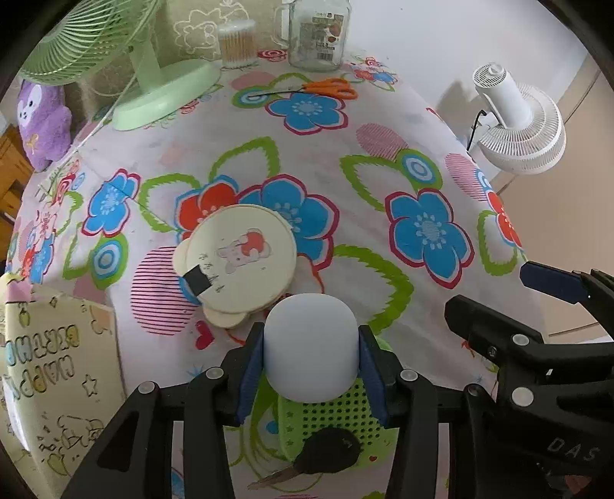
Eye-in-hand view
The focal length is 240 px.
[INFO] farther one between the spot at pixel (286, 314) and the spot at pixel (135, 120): the spot at pixel (135, 120)
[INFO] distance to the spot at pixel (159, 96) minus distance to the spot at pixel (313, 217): 3.0cm
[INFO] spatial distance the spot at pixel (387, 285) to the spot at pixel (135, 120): 33.6cm
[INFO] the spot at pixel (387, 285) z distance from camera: 14.9cm
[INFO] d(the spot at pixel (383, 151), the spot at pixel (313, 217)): 10.0cm
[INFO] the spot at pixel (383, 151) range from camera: 18.9cm
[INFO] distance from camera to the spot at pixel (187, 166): 17.3cm
